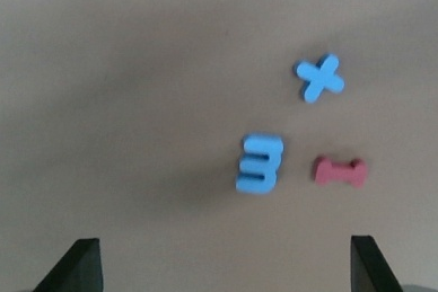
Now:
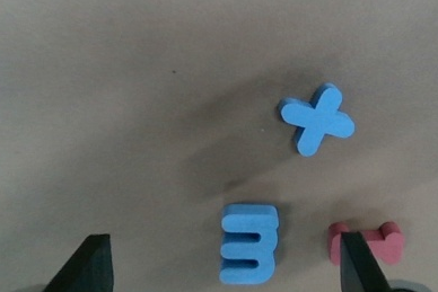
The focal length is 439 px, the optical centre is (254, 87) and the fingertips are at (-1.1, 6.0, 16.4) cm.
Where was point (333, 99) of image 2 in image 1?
[332, 64]
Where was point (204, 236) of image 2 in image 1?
[227, 153]
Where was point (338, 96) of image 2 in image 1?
[336, 62]
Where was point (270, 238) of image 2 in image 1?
[275, 160]
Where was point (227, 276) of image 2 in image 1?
[241, 185]
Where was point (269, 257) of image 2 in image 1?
[272, 174]
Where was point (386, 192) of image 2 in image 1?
[360, 135]
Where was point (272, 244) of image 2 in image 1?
[276, 164]
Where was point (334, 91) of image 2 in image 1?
[334, 58]
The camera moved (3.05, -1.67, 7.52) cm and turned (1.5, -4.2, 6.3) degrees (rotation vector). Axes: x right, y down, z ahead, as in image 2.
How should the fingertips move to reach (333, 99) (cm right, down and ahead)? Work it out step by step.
In image 1: (332, 64)
Lens distortion: small
Without the rotation = (332, 64) rotated by (-1.5, 4.2, -6.3) degrees = (363, 65)
Disparity in y = 65 - 99 = -34 px
Pixels from centre = 65 - 87 = -22 px
Depth = (focal length * move down - pixels from centre * move ahead) / disparity = (439 * (-1.67) - (-22) * 7.52) / (-34) = (-733.13 - (-165.44)) / (-34) = -567.69 / (-34) = 16.7 cm
Right of the camera = (x - centre x) * depth / focal length = (333 - 254) * 16.7 / 439 = 3.0 cm
Down from the camera = (y - centre y) * depth / focal length = (99 - 87) * 16.7 / 439 = 0.5 cm
Offset = (right, down, depth) - fingertips = (3.0, 0.5, 16.7) - (-1.1, 6.0, 16.4) = (4.1, -5.5, 0.3) cm
If I closed now, would that point be between the fingertips? no
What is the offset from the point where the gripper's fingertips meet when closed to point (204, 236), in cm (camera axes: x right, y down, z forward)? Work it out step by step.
In image 1: (227, 153)
Lens distortion: small
Without the rotation = (227, 153) rotated by (-1.5, 4.2, -6.3) degrees = (267, 166)
Disparity in y = 166 - 236 = -70 px
Pixels from centre = 166 - 87 = 79 px
Depth = (focal length * move down - pixels from centre * move ahead) / disparity = (439 * (-1.67) - 79 * 7.52) / (-70) = (-733.13 - 594.08) / (-70) = -1327.21 / (-70) = 19.0 cm
Right of the camera = (x - centre x) * depth / focal length = (204 - 254) * 19.0 / 439 = -2.2 cm
Down from the camera = (y - centre y) * depth / focal length = (236 - 87) * 19.0 / 439 = 6.4 cm
Offset = (right, down, depth) - fingertips = (-2.2, 6.4, 19.0) - (-1.1, 6.0, 16.4) = (-1.1, 0.4, 2.6) cm
If I closed now, would that point be between the fingertips? no
